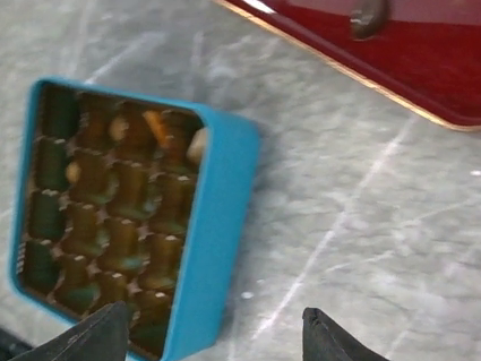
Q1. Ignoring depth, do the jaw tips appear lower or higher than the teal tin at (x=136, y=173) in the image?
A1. Lower.

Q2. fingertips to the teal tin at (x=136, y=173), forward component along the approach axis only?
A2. Approximately 8.0 inches.

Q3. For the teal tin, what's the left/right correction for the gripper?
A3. Left: 2.6 inches.

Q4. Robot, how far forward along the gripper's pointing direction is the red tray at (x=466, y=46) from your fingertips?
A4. Approximately 7.2 inches.

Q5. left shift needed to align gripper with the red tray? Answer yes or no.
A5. No.

